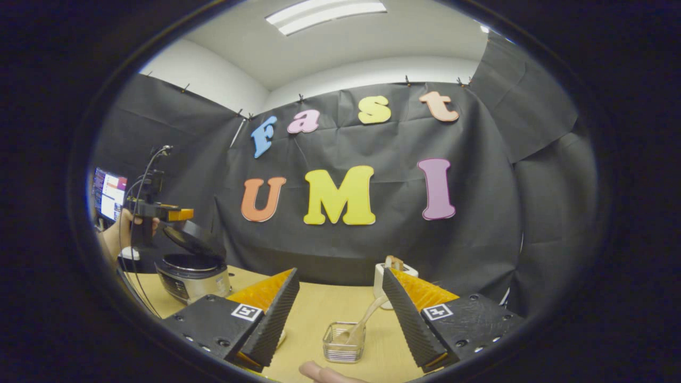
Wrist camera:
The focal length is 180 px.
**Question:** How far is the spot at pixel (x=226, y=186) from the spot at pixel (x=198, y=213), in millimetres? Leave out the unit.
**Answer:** 324

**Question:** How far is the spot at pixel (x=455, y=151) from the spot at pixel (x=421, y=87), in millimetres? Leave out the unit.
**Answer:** 618

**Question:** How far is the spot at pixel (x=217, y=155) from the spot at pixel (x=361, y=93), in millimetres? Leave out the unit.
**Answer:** 1230

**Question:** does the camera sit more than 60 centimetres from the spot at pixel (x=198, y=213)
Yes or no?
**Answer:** yes

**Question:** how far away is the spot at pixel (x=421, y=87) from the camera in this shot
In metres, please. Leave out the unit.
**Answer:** 0.784

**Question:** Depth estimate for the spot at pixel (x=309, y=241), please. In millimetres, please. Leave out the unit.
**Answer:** 818

